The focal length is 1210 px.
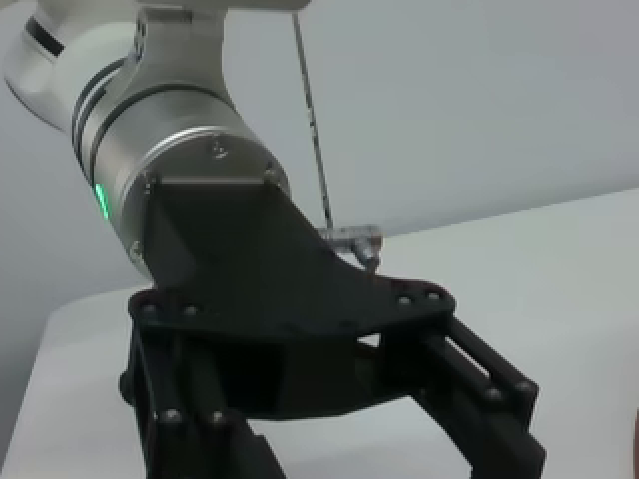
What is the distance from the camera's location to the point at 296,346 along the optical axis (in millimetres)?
332

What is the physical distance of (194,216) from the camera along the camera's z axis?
1.283ft

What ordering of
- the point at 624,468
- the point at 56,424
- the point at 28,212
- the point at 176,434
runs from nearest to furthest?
the point at 176,434 < the point at 624,468 < the point at 56,424 < the point at 28,212

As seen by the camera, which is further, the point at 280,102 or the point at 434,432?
the point at 280,102

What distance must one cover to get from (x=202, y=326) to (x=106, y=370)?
35.0cm

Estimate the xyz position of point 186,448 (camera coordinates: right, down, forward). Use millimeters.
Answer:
(-33, 52, 308)

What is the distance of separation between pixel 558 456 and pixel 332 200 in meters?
0.345

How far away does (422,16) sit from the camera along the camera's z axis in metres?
0.783

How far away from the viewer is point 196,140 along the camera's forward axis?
16.68 inches

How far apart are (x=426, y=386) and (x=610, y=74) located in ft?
1.643

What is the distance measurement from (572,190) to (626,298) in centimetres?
20.1

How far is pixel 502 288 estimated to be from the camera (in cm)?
68.0

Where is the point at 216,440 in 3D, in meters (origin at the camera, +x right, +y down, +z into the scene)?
(-0.025, 0.050, 0.305)

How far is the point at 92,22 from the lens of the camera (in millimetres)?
533

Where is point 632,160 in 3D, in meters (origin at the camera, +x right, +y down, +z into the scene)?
(0.214, -0.054, 0.825)

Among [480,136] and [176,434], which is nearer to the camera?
[176,434]

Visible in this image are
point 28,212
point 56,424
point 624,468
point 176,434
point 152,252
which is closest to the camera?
point 176,434

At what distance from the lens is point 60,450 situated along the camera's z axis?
0.584 m

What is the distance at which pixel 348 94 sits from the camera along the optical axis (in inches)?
31.17

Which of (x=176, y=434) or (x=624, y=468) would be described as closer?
(x=176, y=434)

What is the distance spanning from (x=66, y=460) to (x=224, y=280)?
25.0 cm

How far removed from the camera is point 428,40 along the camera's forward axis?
78.8 cm

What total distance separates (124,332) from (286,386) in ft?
1.302
